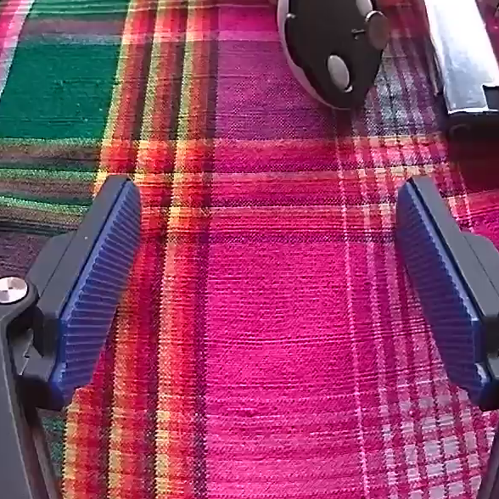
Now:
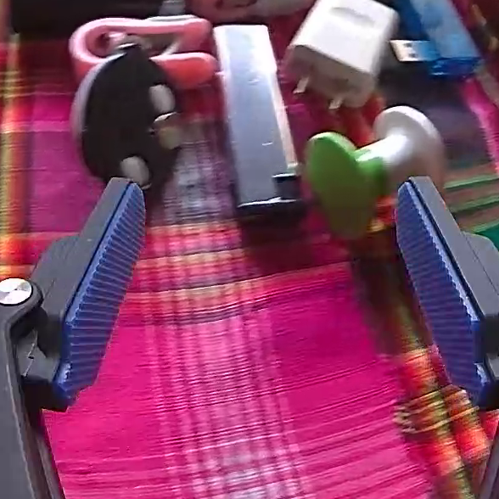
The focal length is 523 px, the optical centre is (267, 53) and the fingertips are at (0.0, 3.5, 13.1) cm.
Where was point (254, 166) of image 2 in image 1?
[461, 77]
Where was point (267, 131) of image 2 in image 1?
[471, 44]
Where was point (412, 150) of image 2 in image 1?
out of view
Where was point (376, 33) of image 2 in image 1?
out of view
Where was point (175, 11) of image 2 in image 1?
out of view
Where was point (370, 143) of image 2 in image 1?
out of view
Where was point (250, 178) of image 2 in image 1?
[458, 87]
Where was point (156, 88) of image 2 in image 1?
out of view
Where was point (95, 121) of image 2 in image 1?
[300, 14]
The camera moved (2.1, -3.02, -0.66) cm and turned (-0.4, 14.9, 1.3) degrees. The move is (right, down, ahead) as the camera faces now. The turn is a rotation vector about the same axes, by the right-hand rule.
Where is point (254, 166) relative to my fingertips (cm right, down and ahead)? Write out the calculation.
Match in image 1: (461, 77)
Lens distortion: small
With the camera's turn undone = (461, 77) rotated by (0.4, -14.9, -1.3) degrees = (317, 69)
Parallax in y = 69 - 166 = -97 px
Pixels from centre = 69 - 53 = 16 px
Depth = (focal length × move down - pixels from centre × move ahead) / parallax = (523 × (-3.02) - 16 × (-0.66)) / (-97) = (-1579.46 - (-10.56)) / (-97) = -1568.9 / (-97) = 16.2 cm
Right of the camera = (x - centre x) × depth / focal length = (254 - 267) × 16.2 / 523 = -0.4 cm
Down from the camera = (y - centre y) × depth / focal length = (166 - 53) × 16.2 / 523 = 3.5 cm
Offset = (right, down, depth) - fingertips = (-0.4, 3.5, 16.2) - (0.0, 3.5, 13.1) = (-0.4, 0.0, 3.1) cm
Between the fingers? no
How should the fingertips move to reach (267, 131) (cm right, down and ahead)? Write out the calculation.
Match in image 1: (471, 44)
Lens distortion: significant, but it mostly cancels in the depth
With the camera's turn undone = (471, 44) rotated by (0.4, -14.9, -1.3) degrees = (325, 38)
Parallax in y = 38 - 131 = -93 px
Pixels from centre = 38 - 53 = -15 px
Depth = (focal length × move down - pixels from centre × move ahead) / parallax = (523 × (-3.02) - (-15) × (-0.66)) / (-93) = (-1579.46 - 9.9) / (-93) = -1589.36 / (-93) = 17.1 cm
Right of the camera = (x - centre x) × depth / focal length = (267 - 267) × 17.1 / 523 = 0.0 cm
Down from the camera = (y - centre y) × depth / focal length = (131 - 53) × 17.1 / 523 = 2.6 cm
Offset = (right, down, depth) - fingertips = (0.0, 2.6, 17.1) - (0.0, 3.5, 13.1) = (0.0, -0.9, 4.0) cm
Between the fingers? no
